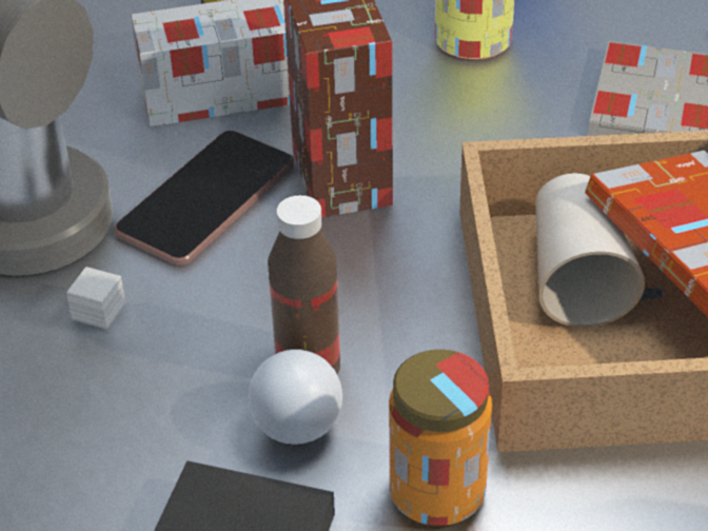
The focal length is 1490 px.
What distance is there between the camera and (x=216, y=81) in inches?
52.20

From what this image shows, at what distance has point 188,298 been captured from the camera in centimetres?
118.3

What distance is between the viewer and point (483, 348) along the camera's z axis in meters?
1.124

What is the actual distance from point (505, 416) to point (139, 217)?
379mm

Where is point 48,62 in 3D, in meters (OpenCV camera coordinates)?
(-0.224, -0.149, 1.105)

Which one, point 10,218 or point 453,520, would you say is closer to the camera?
point 453,520

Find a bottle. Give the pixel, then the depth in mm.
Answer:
[303,282], 1036 mm

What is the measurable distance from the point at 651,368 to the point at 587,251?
116mm

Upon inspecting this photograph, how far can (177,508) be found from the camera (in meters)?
1.000

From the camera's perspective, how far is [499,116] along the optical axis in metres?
1.345

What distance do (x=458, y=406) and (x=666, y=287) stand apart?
303 mm

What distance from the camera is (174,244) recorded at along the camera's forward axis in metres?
1.217

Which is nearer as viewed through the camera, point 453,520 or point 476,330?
point 453,520

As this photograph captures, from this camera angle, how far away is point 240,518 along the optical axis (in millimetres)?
993

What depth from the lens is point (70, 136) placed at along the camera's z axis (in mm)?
1336

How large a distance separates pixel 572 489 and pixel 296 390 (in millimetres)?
204

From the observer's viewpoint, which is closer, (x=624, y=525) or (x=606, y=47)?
(x=624, y=525)

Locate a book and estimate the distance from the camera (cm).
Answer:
(692, 92), 133.4 cm

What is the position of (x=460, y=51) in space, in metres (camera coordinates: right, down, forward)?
(0.100, -0.201, 1.400)
